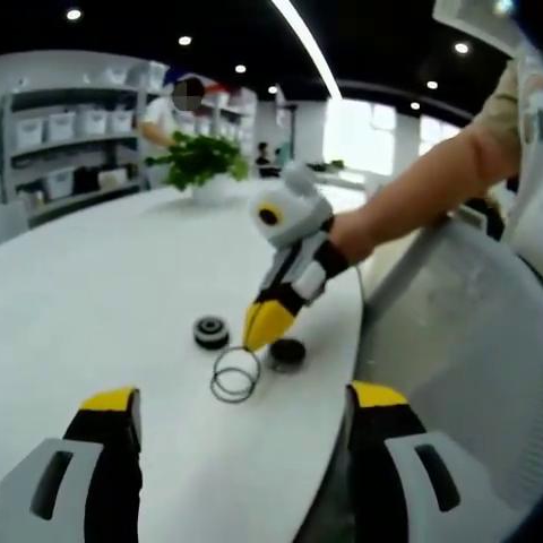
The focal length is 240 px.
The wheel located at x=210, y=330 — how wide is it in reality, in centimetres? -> 4.0 centimetres or so.
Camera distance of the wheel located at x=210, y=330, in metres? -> Its depth is about 0.270 metres.
